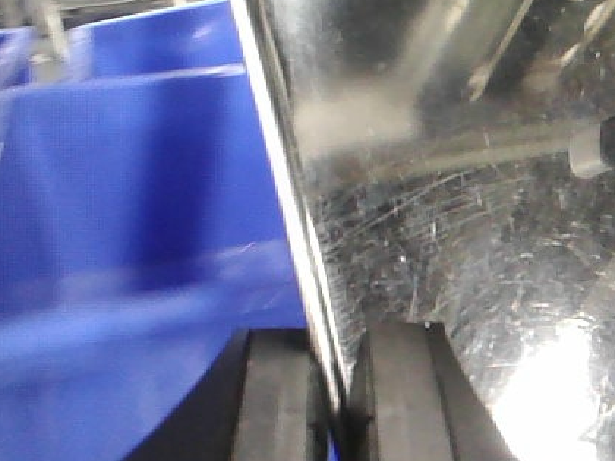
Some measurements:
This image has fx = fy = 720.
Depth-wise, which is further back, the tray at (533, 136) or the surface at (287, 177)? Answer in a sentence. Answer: Of the pair the tray at (533, 136) and the surface at (287, 177), the one farther out is the tray at (533, 136).
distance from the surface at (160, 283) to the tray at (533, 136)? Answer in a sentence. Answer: Between the surface at (160, 283) and the tray at (533, 136), the distance is 21.0 in.
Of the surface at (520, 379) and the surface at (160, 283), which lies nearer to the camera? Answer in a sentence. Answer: For the surface at (520, 379) versus the surface at (160, 283), closer to the camera is the surface at (520, 379).
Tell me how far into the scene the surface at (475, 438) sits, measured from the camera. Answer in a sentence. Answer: The surface at (475, 438) lies at roughly 3.4 in from the camera.
